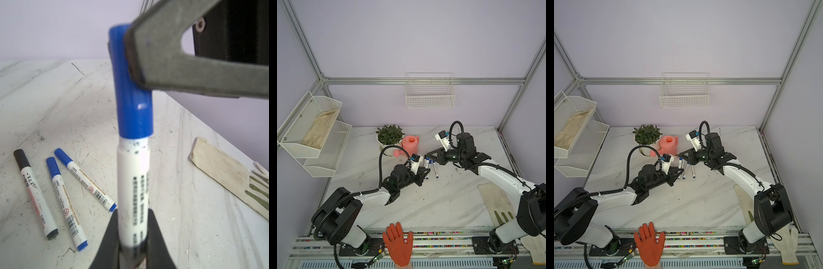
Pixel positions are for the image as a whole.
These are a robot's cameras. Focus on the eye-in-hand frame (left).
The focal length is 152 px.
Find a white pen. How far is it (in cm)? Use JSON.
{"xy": [133, 181], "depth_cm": 5.9}
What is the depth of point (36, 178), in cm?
23.4
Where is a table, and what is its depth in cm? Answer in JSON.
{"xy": [16, 93], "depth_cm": 33.0}
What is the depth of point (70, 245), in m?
0.195
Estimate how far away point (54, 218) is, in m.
0.208
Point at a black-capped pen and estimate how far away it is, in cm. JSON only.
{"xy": [34, 193], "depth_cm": 20.7}
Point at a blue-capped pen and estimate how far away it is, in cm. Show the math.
Position in the image: (65, 202)
Endpoints: (49, 157), (83, 249)
Size in pixels = √((83 − 49)² + (249 − 157)²) = 98 px
Physical size ≈ 13.8 cm
Distance from the camera = focal length × physical size / size in pixels = 152 × 13.8 / 98 = 21.4 cm
